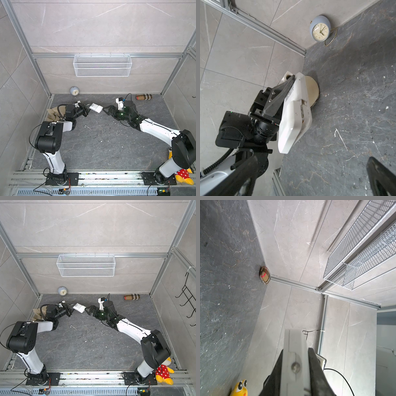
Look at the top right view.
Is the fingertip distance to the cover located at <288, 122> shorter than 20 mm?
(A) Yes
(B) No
(B) No
